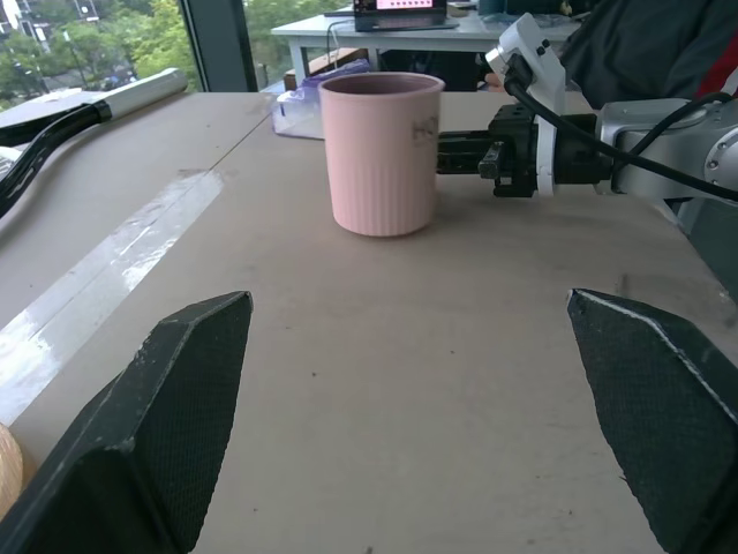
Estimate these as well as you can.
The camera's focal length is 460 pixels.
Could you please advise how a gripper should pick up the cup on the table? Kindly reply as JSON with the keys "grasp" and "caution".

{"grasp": "Close the jaws on opposite sides of the cup's body, keeping it upright", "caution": "Squeeze gently and avoid bumping the other robot arm beside it"}

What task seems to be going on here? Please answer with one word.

Grasping

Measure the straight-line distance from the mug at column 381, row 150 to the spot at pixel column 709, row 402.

Roughly 246 mm in a straight line.

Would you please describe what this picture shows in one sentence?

Seen from between two dark gripper fingers, a pink ribbed cup stands on a greyish-brown table next to another robot arm, with a window and a white desk in the background.

